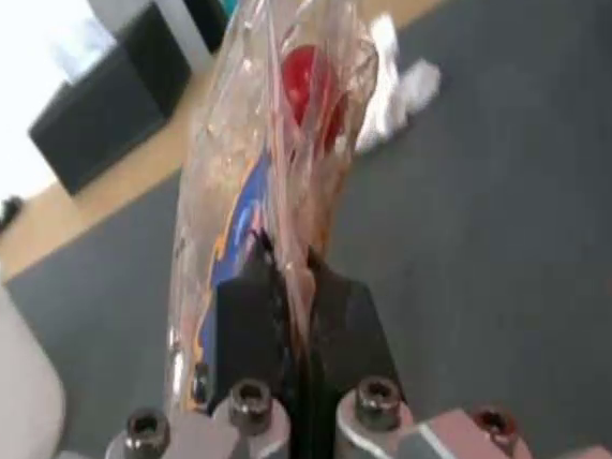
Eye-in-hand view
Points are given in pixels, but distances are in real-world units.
Q1. Distance between the spot at 119,192 and the spot at 272,224 please
A1. roughly 21.9 inches

Q2. Distance between the spot at 599,313 and the spot at 75,90 please
A2. roughly 26.1 inches

Q3. Distance between the spot at 299,335 and the spot at 134,198 please
A3. roughly 20.6 inches

Q4. Work out how far the spot at 134,198 is from the camera's viewpoint.
A4. The depth is 23.6 inches.

Q5. Depth reading at the spot at 153,34?
A5. Around 28.4 inches.

